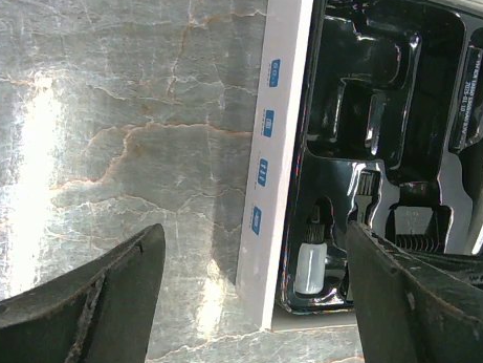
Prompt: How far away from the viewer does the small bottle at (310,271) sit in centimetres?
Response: 24.8 centimeters

